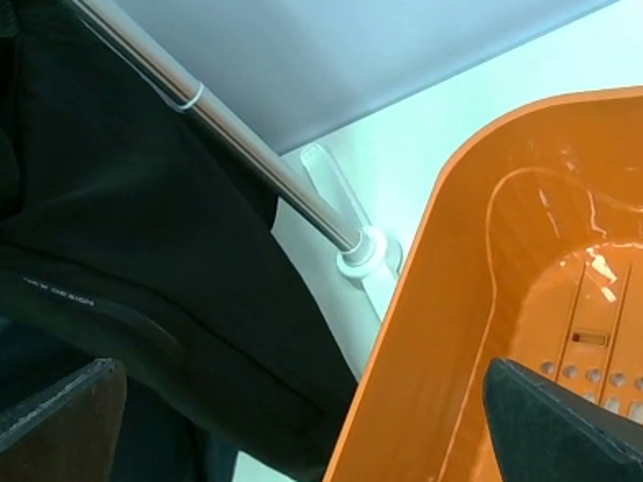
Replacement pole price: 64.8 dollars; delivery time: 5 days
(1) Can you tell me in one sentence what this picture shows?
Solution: An orange plastic basket sits beside a metal pole with a white base, with dark fabric on the left and two gripper fingers at the bottom edge.
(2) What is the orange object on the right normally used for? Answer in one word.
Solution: Storage
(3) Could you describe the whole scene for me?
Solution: A shiny orange plastic basket with holes in its bottom fills the right side, and black fabric covers much of the left. Between them, a silver metal pole runs down to a white plastic base on a pale surface. Two dark gripper fingers reach in from the bottom edge.
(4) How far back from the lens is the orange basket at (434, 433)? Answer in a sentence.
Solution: The orange basket at (434, 433) is at a depth of 417 mm.
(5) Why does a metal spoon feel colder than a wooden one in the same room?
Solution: Metal conducts heat away from your hand faster than wood does.
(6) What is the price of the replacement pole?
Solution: The replacement pole costs 64.8 dollars.
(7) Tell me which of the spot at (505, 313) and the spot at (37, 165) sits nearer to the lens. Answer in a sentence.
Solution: Comparing the spot at (505, 313) with the spot at (37, 165), the nearer to the camera is the spot at (37, 165).
